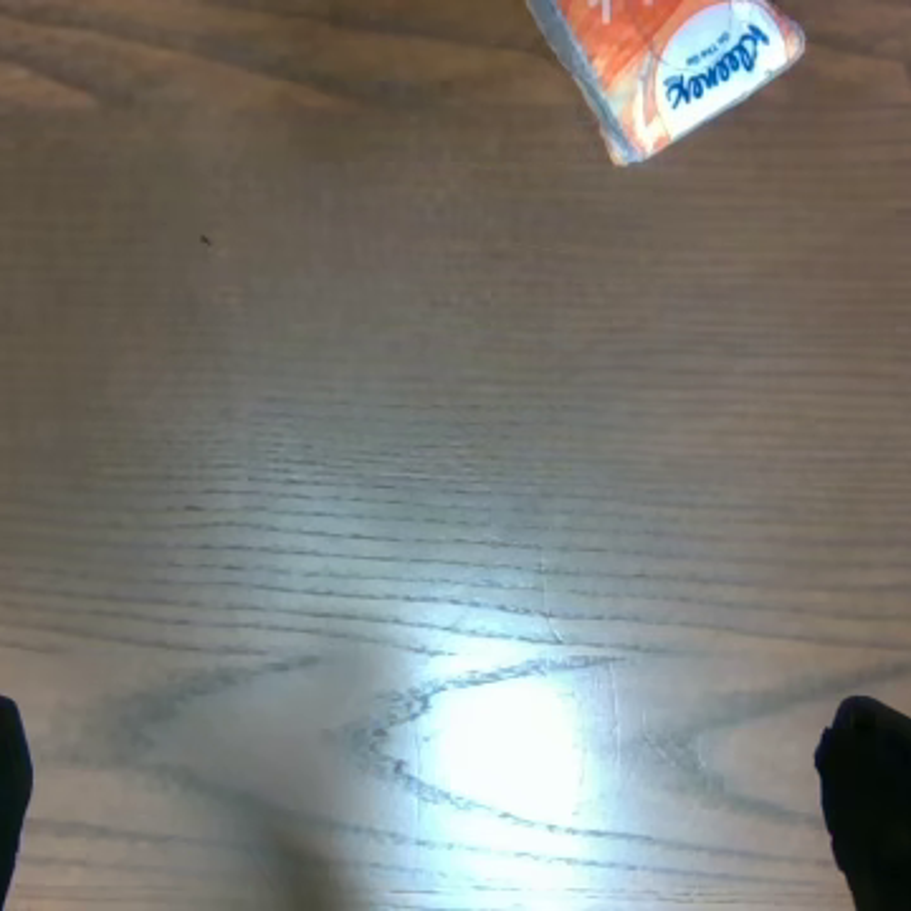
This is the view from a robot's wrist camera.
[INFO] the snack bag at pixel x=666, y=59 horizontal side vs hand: Right
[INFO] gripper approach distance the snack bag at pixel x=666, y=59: 6.5 in
